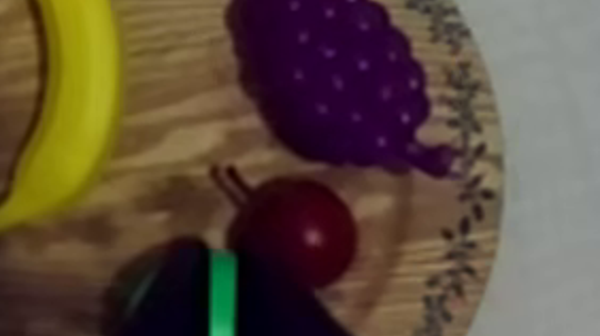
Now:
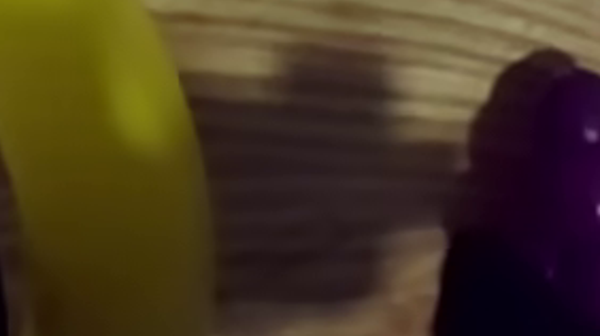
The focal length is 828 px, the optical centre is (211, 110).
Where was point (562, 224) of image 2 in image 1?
out of view
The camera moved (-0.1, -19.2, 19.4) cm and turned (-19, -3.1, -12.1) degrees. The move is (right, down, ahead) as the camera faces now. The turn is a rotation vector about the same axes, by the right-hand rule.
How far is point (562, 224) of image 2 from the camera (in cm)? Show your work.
Match in image 1: out of view, so can't triangulate
Estimated depth ~ 14.9 cm
